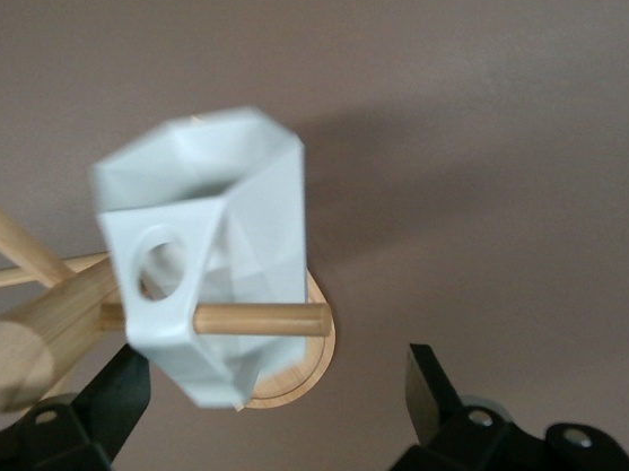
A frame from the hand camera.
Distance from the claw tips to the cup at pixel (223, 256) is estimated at 2 in.
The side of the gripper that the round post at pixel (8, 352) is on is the left.
